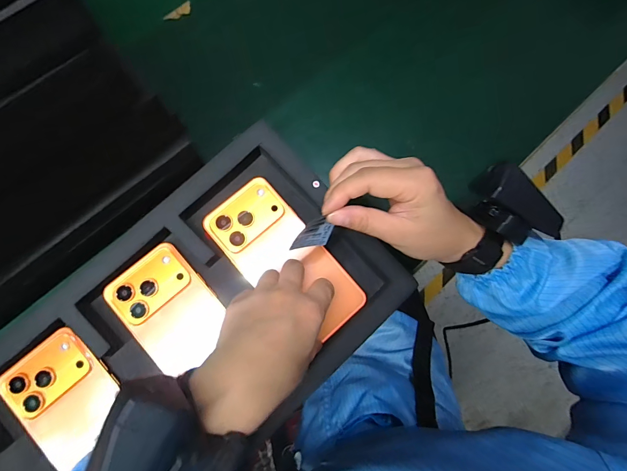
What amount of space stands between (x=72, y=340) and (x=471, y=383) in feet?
3.723

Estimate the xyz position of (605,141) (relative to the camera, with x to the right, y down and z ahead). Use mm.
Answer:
(1024, -328, 1166)

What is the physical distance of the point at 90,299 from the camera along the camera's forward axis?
29.8 centimetres

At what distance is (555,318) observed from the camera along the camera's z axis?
0.277 meters

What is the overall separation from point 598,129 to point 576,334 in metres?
1.281

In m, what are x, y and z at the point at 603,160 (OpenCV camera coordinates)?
(1.031, -0.266, 1.181)

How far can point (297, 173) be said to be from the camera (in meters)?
0.320

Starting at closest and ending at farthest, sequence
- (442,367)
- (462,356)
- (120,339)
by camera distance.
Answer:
(120,339)
(442,367)
(462,356)

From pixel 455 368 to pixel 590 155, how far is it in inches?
35.15

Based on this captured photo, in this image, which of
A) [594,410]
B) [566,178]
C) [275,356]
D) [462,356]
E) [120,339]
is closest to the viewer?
[275,356]

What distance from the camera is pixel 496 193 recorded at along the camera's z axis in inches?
9.38

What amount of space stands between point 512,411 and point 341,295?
1.021 m

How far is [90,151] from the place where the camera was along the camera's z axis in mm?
243

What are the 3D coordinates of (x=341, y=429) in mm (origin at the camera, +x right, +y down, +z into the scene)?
(33, 231, 397)

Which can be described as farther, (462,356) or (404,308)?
(462,356)

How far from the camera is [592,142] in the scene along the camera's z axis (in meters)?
1.173

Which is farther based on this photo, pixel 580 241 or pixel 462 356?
pixel 462 356

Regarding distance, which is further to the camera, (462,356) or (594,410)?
(462,356)

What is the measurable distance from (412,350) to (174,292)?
36.5 centimetres

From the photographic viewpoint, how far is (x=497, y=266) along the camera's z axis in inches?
10.32

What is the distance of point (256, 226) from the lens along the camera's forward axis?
32.2 cm

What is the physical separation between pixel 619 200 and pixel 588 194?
4.51 inches

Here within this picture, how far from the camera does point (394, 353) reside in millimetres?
509
